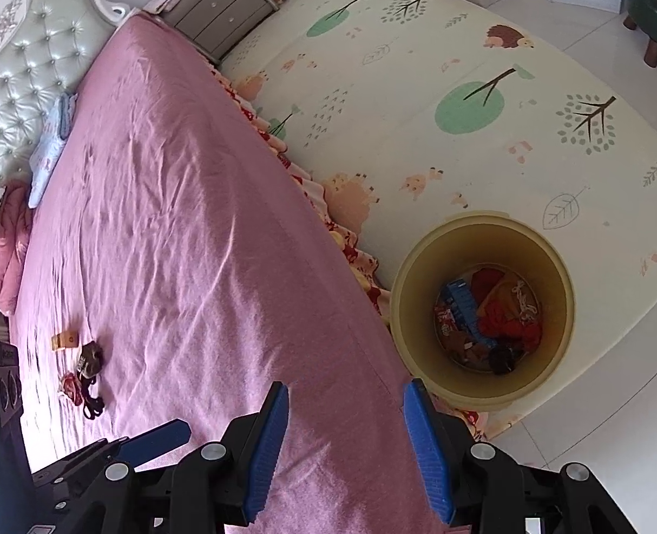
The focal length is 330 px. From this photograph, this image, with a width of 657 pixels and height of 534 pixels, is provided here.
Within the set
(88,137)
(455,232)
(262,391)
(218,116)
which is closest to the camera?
(262,391)

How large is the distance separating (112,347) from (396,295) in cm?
46.4

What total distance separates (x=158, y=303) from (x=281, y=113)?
904 mm

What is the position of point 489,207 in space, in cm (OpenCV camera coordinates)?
(37.3, -14.8, 70.6)

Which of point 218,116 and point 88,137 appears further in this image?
point 88,137

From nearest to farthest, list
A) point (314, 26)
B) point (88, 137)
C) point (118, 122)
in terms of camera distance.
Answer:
point (118, 122)
point (88, 137)
point (314, 26)

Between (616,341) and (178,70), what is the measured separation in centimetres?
119.8

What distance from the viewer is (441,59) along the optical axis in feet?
2.731

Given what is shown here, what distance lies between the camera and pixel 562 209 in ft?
2.033

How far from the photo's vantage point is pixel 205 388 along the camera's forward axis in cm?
31.9

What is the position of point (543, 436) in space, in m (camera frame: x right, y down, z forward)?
(0.479, 0.363, 0.553)

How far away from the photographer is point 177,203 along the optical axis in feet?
1.345

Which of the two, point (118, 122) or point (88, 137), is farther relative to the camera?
point (88, 137)

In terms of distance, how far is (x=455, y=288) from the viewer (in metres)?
0.663

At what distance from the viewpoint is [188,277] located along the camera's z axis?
37.2cm

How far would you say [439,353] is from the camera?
2.033ft

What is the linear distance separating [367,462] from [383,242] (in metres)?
0.624

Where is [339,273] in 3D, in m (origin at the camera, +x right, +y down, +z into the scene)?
(0.015, 0.008, 0.449)

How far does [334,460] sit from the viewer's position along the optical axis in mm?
238

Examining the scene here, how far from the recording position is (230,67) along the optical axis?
1.332 meters

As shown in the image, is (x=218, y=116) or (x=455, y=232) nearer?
(x=455, y=232)

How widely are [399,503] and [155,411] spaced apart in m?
0.314

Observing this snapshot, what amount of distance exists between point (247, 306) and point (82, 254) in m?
0.527
